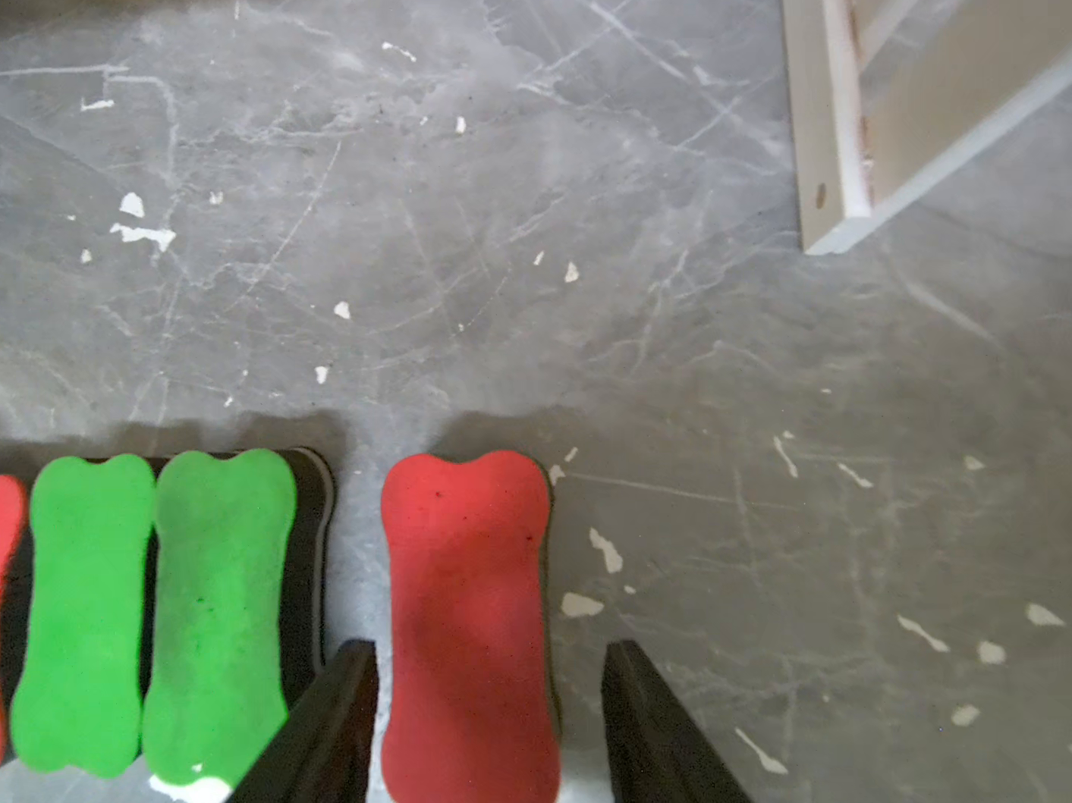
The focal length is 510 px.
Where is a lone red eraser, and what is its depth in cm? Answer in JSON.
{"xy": [469, 628], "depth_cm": 10.9}
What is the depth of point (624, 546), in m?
0.124
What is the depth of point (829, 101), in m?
0.112
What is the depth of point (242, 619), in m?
0.119
